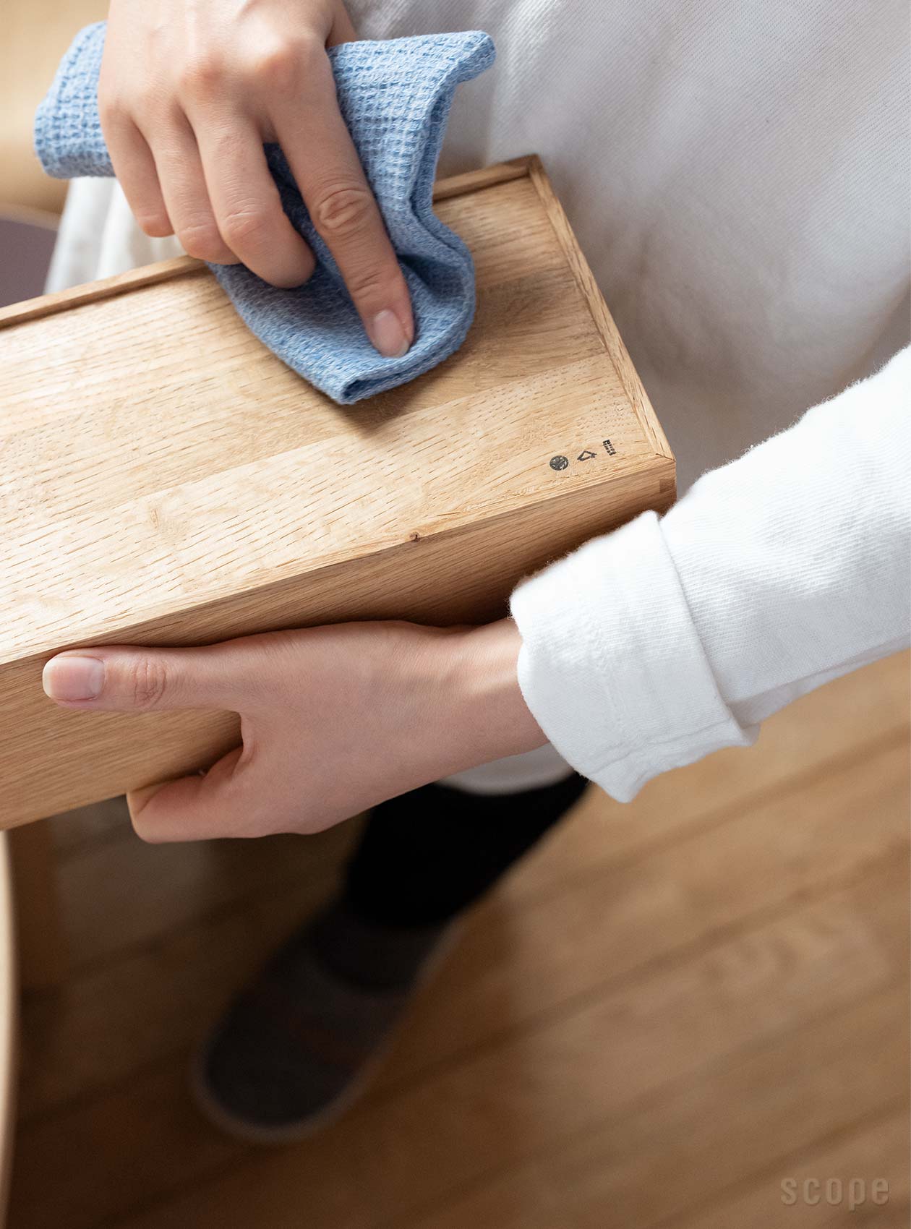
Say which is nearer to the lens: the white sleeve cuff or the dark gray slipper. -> The white sleeve cuff.
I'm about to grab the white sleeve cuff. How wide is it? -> 8.2 centimetres.
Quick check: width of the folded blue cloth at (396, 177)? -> 12.0 centimetres.
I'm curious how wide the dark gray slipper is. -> 9.7 centimetres.
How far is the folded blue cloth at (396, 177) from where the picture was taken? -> 51.8 centimetres.
